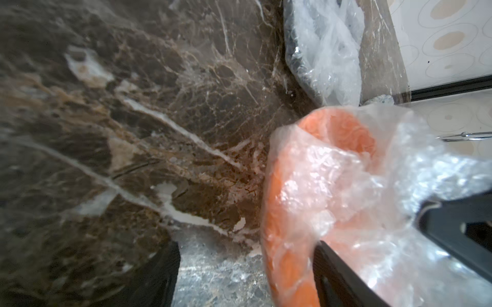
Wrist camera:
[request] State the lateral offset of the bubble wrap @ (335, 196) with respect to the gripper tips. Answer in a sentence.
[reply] Lining my fingers up with the bubble wrap @ (335, 196) takes a sideways move of 5.8 cm to the right.
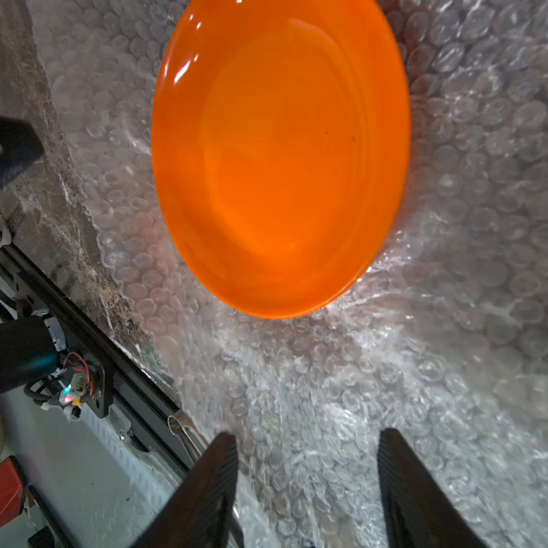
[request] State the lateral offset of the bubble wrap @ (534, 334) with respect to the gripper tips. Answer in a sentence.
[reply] Lining my fingers up with the bubble wrap @ (534, 334) takes a sideways move of 8.6 cm to the right.
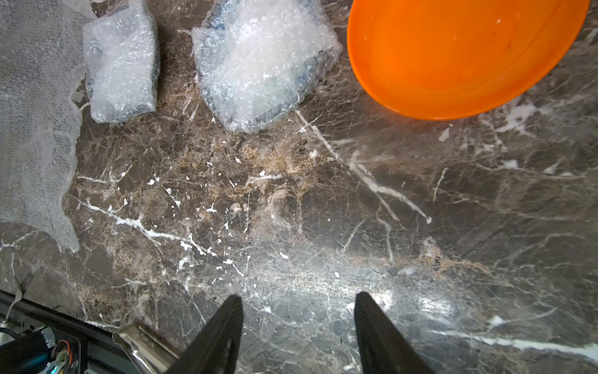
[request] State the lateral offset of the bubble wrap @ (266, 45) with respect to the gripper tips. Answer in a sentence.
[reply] Lining my fingers up with the bubble wrap @ (266, 45) takes a sideways move of 3.0 cm to the left.
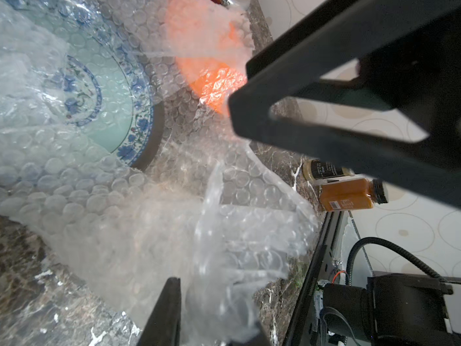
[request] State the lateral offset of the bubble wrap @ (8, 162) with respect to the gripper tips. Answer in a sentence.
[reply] Lining my fingers up with the bubble wrap @ (8, 162) takes a sideways move of 10.2 cm to the left.
